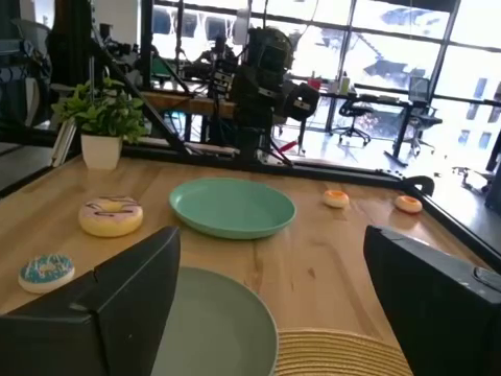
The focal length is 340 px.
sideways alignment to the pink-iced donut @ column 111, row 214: 0.187m left
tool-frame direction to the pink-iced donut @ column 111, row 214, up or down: down
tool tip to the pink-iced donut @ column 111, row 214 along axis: 0.300m
